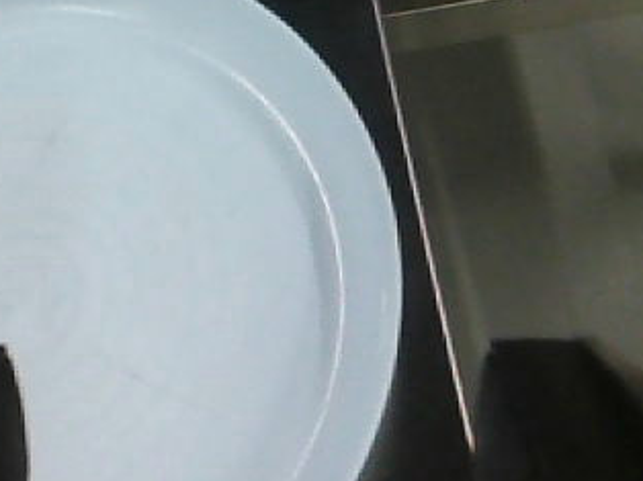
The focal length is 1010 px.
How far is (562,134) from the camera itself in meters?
1.123

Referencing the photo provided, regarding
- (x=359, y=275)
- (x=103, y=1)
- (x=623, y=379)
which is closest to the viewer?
(x=623, y=379)

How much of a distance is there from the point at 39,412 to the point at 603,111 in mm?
980

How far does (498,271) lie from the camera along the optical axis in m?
1.072

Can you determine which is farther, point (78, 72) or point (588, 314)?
point (588, 314)

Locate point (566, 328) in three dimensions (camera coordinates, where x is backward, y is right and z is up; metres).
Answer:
(-1.051, 0.239, -0.084)

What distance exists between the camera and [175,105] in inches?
10.35

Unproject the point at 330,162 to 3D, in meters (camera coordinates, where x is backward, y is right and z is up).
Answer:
(-0.246, 0.003, 0.019)

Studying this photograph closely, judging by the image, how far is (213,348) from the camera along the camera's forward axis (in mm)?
242

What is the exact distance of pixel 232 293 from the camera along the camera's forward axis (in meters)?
0.246

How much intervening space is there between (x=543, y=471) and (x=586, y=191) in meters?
1.038

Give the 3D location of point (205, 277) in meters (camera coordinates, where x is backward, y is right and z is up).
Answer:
(-0.248, -0.028, -0.009)

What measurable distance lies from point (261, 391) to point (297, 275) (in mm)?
29

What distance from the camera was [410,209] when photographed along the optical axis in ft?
0.832

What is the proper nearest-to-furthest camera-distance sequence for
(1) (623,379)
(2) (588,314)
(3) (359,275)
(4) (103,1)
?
(1) (623,379)
(3) (359,275)
(4) (103,1)
(2) (588,314)

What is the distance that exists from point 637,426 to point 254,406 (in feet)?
0.483

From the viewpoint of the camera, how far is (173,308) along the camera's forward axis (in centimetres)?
24.5

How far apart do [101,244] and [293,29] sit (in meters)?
0.077

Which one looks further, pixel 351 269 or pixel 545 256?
pixel 545 256

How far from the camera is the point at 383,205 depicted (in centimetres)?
23.3

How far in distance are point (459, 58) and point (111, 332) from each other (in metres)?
0.976

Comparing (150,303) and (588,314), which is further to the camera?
(588,314)

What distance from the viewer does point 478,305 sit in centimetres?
106.1
